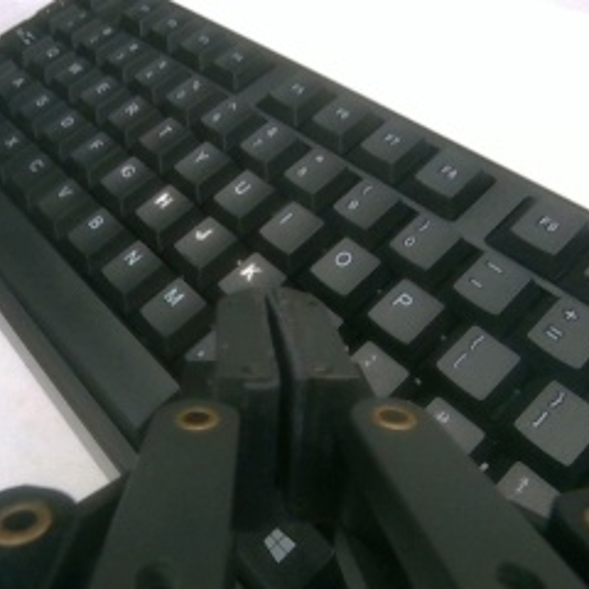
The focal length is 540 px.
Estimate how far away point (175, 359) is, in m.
0.13
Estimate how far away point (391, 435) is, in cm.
6.5
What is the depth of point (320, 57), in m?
0.22
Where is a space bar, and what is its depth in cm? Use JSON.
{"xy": [128, 384], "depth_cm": 13.0}
